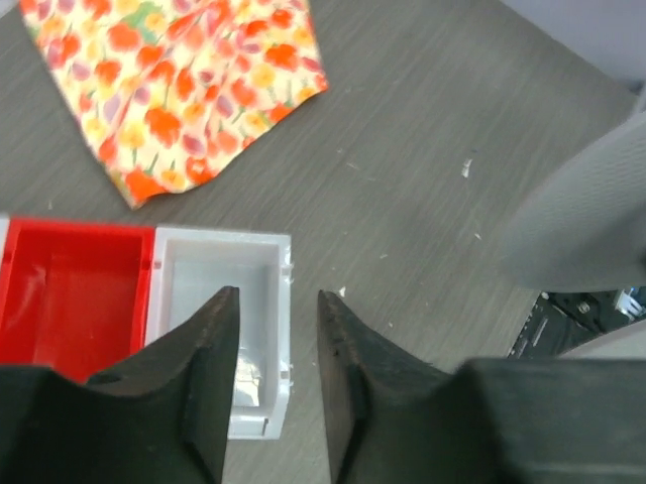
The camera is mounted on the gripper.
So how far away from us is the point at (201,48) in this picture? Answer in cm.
about 49 cm
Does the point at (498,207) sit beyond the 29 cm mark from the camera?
yes
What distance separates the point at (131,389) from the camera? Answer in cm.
about 6 cm
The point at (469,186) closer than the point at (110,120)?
no
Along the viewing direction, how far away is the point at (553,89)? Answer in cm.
about 64 cm
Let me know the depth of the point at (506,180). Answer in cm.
about 58 cm
